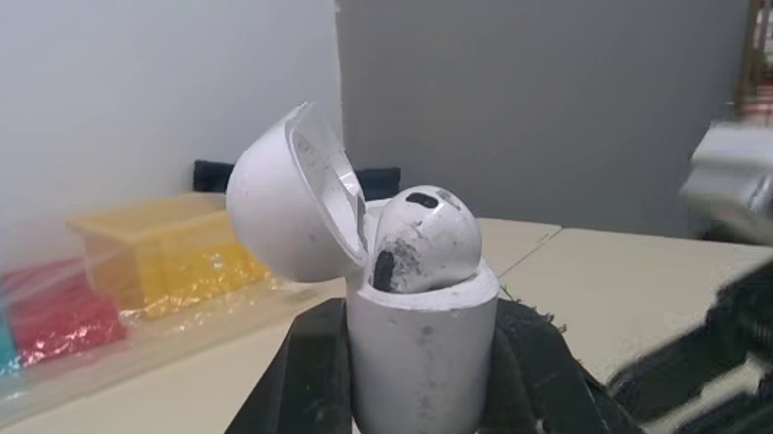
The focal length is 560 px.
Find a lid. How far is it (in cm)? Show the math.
Position in the image: (297, 207)
Edge pixels: (265, 134), (328, 278)
Size in the image = √((328 - 265)² + (278 - 134)²) = 157 px
Real size ≈ 2.0 cm
Distance = focal length · real size / size in the image = 560 · 2.0 / 157 = 7.1 cm
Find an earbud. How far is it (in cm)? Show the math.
Position in the image: (429, 237)
Edge pixels: (375, 240), (481, 240)
Size in the image = 481 - 375 = 106 px
Real size ≈ 1.4 cm
Distance = focal length · real size / size in the image = 560 · 1.4 / 106 = 7.4 cm
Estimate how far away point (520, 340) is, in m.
0.07
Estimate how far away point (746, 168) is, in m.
0.15
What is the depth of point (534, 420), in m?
0.06
